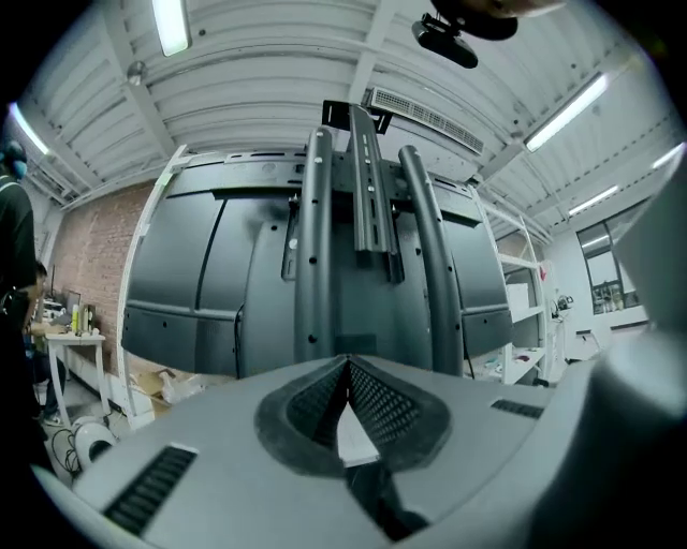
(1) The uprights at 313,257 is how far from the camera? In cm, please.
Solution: 19.6 centimeters
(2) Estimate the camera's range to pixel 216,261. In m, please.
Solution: 0.292 meters
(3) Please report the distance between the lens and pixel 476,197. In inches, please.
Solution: 36.6 inches
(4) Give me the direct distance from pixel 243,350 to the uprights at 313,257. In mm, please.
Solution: 200 millimeters
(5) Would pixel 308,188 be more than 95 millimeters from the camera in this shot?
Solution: Yep
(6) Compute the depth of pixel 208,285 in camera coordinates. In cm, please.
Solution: 27.4 centimeters
